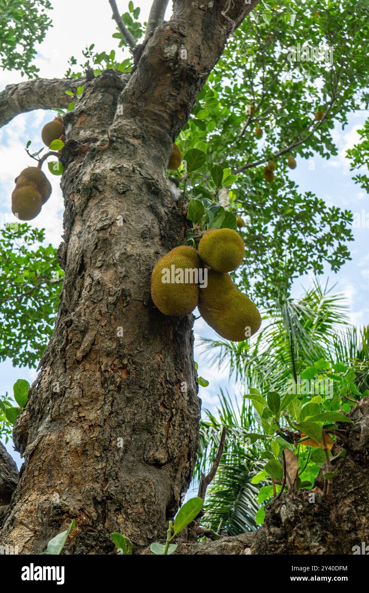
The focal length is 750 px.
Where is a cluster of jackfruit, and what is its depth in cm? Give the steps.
Pixel: (214, 286)
Endpoints: (172, 249), (253, 334)
Span in pixels = sqrt((253 - 172)**2 + (334 - 249)**2) = 117 px
True span ~ 50.0 cm
Depth = focal length * true span / span in pixels = 750 * 50.0 / 117 = 320.5 cm
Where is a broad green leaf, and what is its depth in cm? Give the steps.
Pixel: (187, 513)
Endpoints: (174, 535), (200, 498)
Span in pixels = sqrt((200 - 174)**2 + (535 - 498)**2) = 45 px
True span ~ 13.1 cm
Depth = focal length * true span / span in pixels = 750 * 13.1 / 45 = 218.3 cm
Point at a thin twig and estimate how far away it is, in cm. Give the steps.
Pixel: (214, 467)
Endpoints: (200, 497), (226, 429)
Span in pixels = sqrt((226 - 200)**2 + (497 - 429)**2) = 73 px
True span ~ 25.9 cm
Depth = focal length * true span / span in pixels = 750 * 25.9 / 73 = 266.1 cm
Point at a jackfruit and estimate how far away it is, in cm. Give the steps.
Pixel: (228, 308)
Endpoints: (207, 270), (249, 337)
Span in pixels = sqrt((249 - 207)**2 + (337 - 270)**2) = 79 px
True span ~ 34.0 cm
Depth = focal length * true span / span in pixels = 750 * 34.0 / 79 = 322.8 cm
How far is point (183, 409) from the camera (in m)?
2.743
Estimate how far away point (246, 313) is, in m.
3.253
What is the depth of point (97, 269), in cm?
293.5
